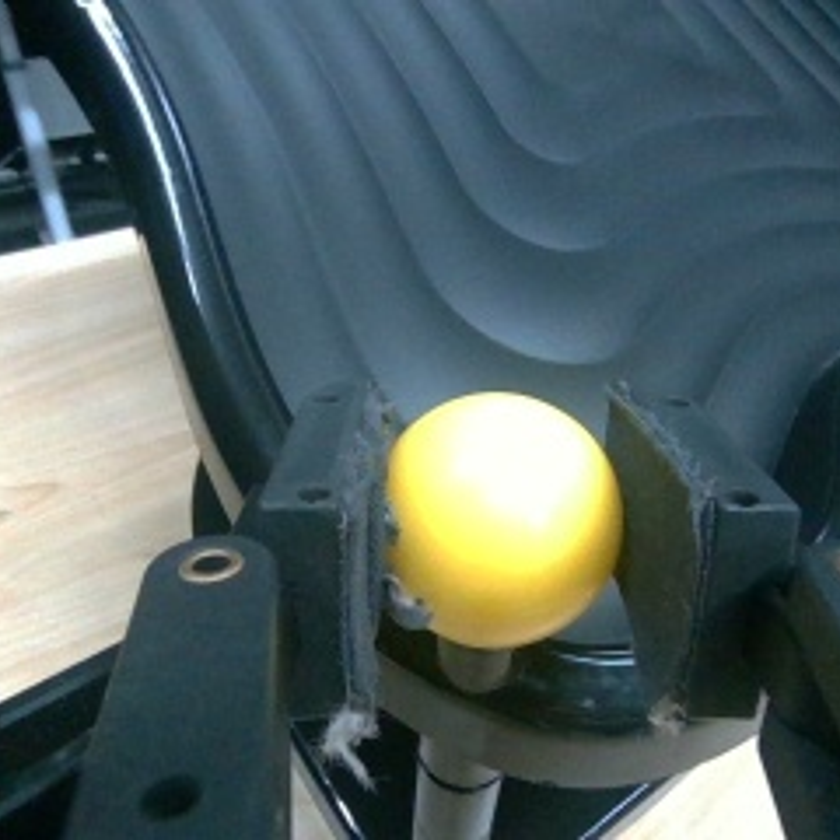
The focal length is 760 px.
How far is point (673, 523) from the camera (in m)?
0.08
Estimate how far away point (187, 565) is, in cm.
7.1
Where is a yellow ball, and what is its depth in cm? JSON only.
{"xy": [498, 516], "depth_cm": 8.6}
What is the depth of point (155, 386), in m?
0.33
